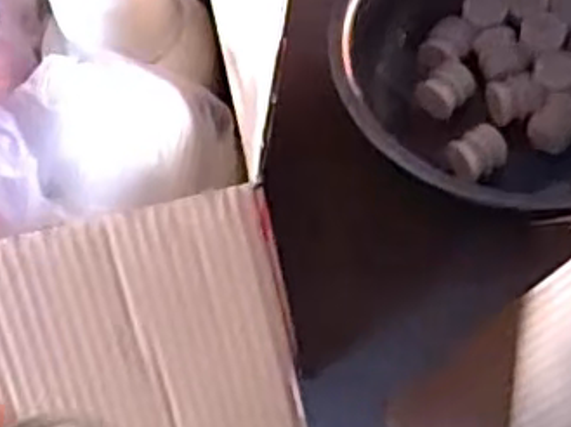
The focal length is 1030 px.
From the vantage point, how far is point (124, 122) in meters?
0.59

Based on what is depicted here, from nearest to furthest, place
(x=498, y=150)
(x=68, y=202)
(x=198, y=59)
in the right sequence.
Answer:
(x=68, y=202) → (x=198, y=59) → (x=498, y=150)

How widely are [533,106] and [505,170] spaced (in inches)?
2.49

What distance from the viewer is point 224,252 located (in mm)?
577

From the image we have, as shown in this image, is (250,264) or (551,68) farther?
(551,68)

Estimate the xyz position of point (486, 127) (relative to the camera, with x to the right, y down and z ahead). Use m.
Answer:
(0.175, -0.075, 0.893)

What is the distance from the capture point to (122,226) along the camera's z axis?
569mm

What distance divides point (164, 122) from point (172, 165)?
0.03 meters

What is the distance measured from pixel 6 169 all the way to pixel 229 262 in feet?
0.42

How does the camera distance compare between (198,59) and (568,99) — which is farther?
(568,99)

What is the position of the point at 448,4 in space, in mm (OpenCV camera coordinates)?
(152, -194, 965)

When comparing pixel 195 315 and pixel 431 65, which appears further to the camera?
pixel 431 65

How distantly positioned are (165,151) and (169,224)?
0.06 metres

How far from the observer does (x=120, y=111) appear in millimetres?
593

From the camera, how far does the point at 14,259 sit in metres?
0.57

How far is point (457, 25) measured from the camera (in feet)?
3.17

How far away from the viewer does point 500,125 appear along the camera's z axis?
92.7cm

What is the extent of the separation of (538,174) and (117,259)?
47.1cm

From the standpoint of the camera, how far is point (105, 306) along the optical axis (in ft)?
1.91

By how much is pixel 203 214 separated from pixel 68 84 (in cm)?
9.7

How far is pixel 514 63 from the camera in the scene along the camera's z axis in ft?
3.13

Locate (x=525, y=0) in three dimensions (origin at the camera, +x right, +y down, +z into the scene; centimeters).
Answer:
(22.2, -19.6, 95.3)

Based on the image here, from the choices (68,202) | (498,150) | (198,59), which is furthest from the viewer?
(498,150)
